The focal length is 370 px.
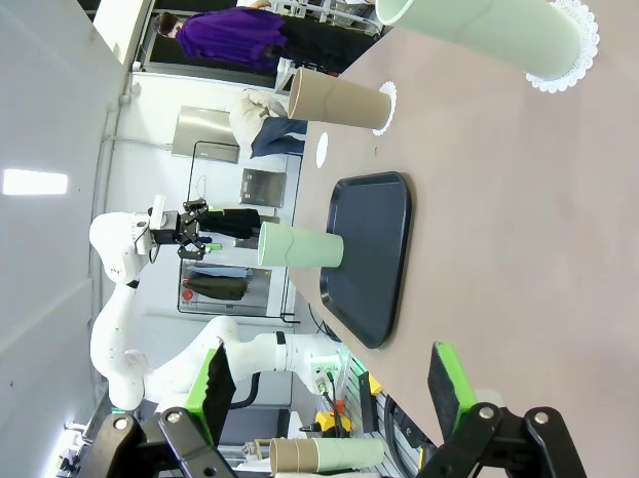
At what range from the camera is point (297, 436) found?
1175 millimetres

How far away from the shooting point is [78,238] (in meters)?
3.183

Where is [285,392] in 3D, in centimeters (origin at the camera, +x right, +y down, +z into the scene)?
(-44.6, 195.9, 448.2)

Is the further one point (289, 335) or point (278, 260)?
point (289, 335)

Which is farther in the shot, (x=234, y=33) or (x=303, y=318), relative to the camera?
(x=303, y=318)

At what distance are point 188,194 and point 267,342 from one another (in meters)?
3.423

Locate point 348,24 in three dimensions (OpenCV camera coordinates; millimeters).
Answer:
(264, -2002, 3068)

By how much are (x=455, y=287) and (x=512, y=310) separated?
3.52 inches

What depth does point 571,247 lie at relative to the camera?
239mm

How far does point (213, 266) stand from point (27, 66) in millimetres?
2960

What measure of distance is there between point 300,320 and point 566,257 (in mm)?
4186

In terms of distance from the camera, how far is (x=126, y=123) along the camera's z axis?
12.463ft

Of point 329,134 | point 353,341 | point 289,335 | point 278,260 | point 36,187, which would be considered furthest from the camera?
point 36,187

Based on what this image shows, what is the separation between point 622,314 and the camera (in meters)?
0.187

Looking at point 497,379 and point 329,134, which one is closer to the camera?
point 497,379

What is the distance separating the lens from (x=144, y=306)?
4.007 meters

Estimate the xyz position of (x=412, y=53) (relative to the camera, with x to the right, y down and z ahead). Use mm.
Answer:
(144, -291, 523)

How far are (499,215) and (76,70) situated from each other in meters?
3.355

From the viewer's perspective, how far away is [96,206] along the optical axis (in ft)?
11.644

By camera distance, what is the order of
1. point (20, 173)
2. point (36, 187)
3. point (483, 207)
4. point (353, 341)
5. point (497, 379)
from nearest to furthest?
1. point (497, 379)
2. point (483, 207)
3. point (353, 341)
4. point (20, 173)
5. point (36, 187)

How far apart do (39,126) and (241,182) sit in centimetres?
242.6

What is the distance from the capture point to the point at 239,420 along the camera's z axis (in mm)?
4440

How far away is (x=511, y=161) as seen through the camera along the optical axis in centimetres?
31.3
